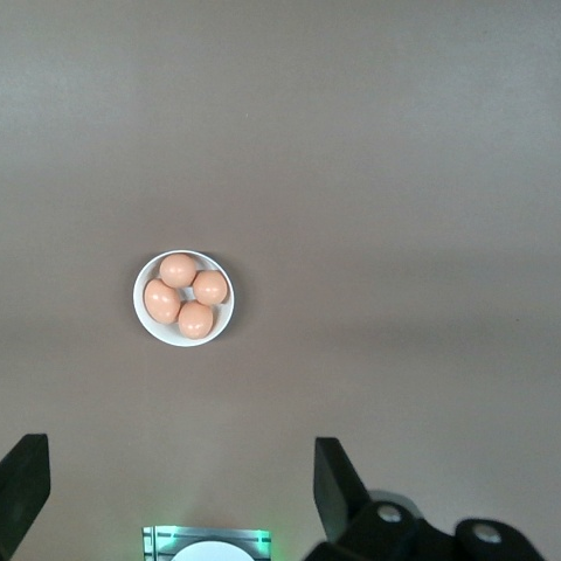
Should the end effector go left or right so it's aligned with the white bowl near 170,333? -> left
What two moves in the plane at right angles to the fingers would put the TCP in line with the smooth orange-brown egg near 178,268? Measure in cm. Roughly is fine. -> left: 3, up: 3
By how much should the gripper move forward to bring its tips level with the white bowl near 170,333? Measure in cm. Roughly is fine. Digits only. -> 39
remaining end effector advance to the smooth orange-brown egg near 178,268? Measure in cm. Roughly is fine. Digits only. -> 36
